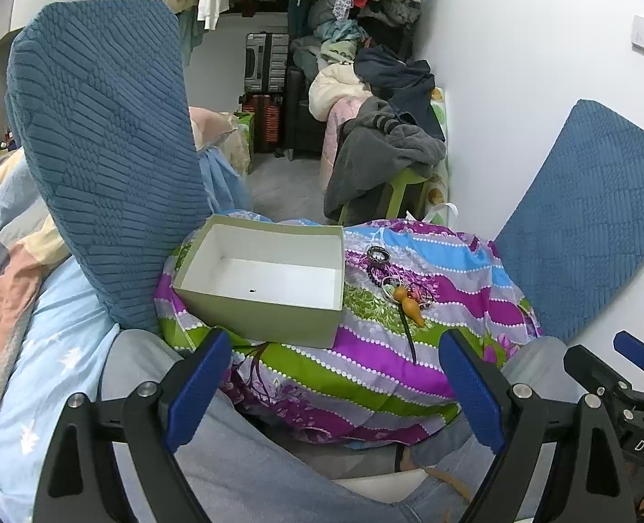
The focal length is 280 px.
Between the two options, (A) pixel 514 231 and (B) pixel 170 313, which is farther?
(A) pixel 514 231

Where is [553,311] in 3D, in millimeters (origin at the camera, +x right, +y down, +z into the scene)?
(479, 110, 436)

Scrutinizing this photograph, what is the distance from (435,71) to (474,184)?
708 mm

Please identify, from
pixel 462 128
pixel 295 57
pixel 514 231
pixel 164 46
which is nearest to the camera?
pixel 164 46

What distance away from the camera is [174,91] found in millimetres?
367

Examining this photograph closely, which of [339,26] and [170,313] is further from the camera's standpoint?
[339,26]

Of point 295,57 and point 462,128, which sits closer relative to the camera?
point 462,128

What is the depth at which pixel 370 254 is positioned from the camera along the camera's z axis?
1.919 feet

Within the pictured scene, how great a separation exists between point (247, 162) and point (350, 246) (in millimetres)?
598

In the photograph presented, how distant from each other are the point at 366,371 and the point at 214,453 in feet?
0.905

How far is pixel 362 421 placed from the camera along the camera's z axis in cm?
43.2

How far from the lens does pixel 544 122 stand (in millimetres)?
489

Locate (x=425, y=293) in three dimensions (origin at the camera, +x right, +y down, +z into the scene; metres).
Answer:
(0.208, 0.066, 0.540)

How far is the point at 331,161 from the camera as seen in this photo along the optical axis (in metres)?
1.295

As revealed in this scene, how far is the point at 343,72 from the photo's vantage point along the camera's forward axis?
115.9 centimetres

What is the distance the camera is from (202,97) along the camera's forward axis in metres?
1.930

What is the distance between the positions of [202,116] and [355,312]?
0.551 m

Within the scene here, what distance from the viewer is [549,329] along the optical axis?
43.7cm

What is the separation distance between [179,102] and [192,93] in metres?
2.060

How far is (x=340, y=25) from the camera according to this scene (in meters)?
1.195

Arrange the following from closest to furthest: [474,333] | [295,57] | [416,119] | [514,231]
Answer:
[474,333]
[514,231]
[416,119]
[295,57]

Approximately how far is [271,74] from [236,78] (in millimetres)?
680

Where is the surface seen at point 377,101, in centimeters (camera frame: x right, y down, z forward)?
(20.8, -60.7, 93.9)
